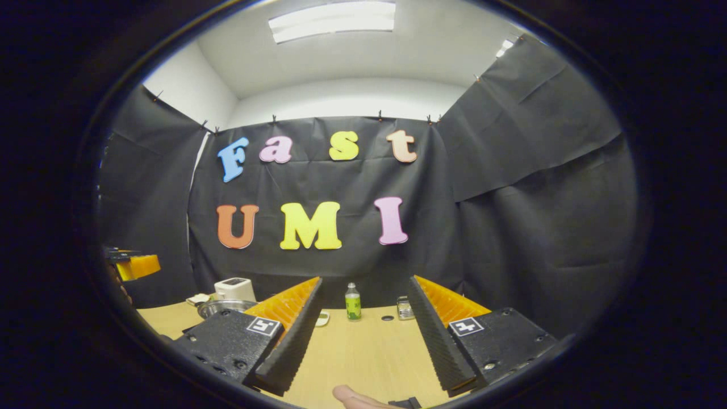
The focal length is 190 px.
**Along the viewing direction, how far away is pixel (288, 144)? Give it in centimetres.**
112.9

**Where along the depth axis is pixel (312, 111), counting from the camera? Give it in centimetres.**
177.4

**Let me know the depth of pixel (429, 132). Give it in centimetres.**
129.5

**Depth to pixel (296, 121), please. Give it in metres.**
1.196

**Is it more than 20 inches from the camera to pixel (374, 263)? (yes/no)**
Yes

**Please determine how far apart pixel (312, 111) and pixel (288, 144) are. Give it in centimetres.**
100.1

